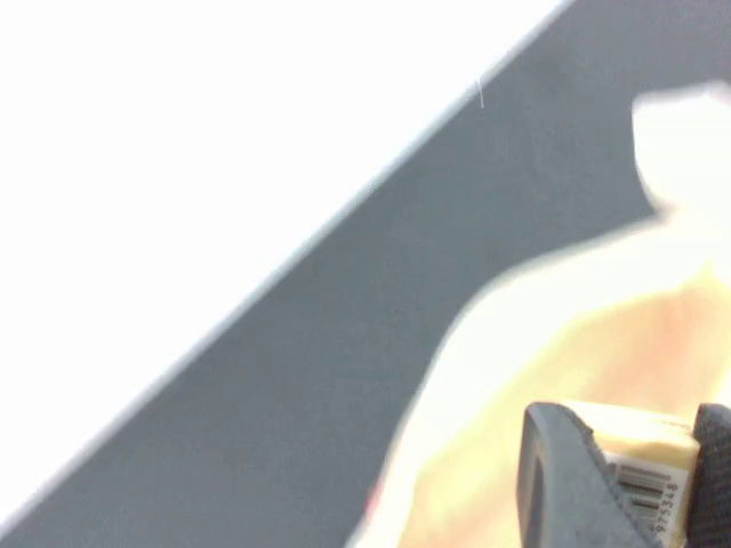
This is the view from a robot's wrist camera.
The front-to-back separation from the tan eraser located at (645, 462) back to the spot at pixel (530, 146) is 295 millimeters.
The front-to-back separation from the spot at pixel (701, 521) back to the spot at pixel (238, 474) is 251 millimeters.
The front-to-back separation from the spot at pixel (635, 337) back to the spot at pixel (35, 368) is 60 millimeters.
